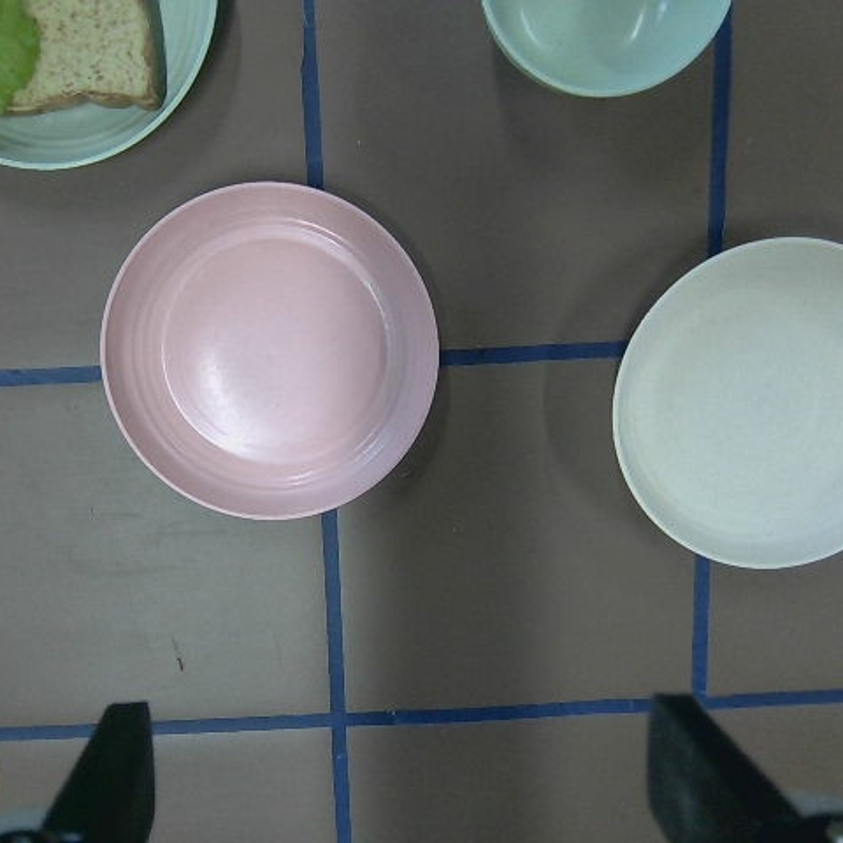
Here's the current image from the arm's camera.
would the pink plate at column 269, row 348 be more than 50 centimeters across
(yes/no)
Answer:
no
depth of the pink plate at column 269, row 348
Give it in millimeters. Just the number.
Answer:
507
